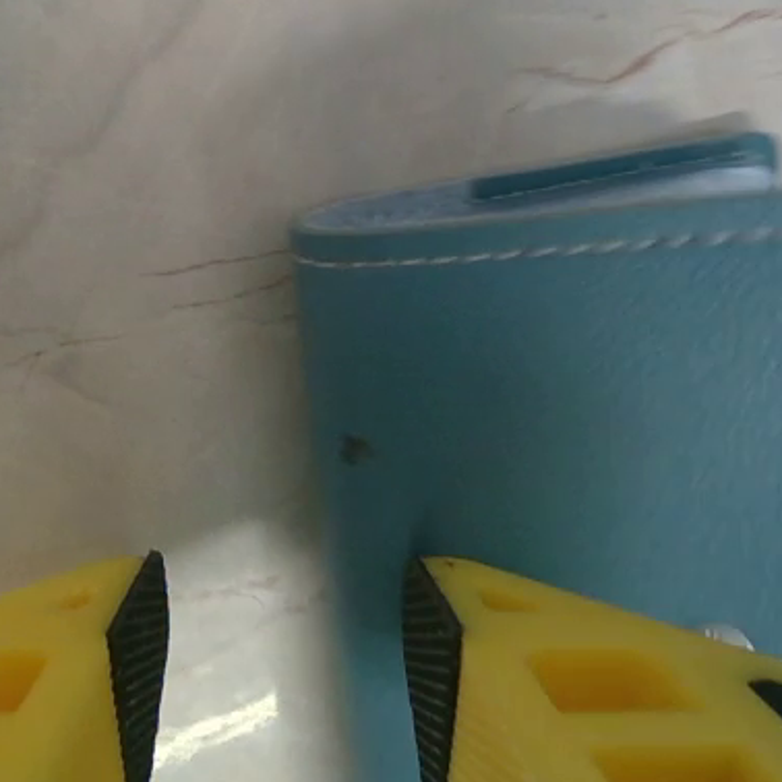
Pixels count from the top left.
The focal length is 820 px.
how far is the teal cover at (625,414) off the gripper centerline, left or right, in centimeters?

Right: 3.7 cm.

